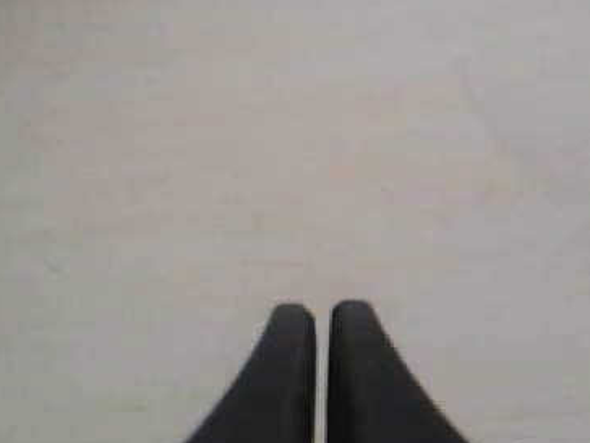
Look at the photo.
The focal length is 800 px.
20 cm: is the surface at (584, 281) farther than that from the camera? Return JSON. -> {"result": true}
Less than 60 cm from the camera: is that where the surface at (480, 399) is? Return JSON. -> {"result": true}
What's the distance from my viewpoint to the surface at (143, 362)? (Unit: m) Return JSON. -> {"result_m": 0.35}
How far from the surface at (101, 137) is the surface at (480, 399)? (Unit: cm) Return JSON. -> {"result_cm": 28}
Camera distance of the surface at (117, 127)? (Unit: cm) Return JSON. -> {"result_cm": 49}
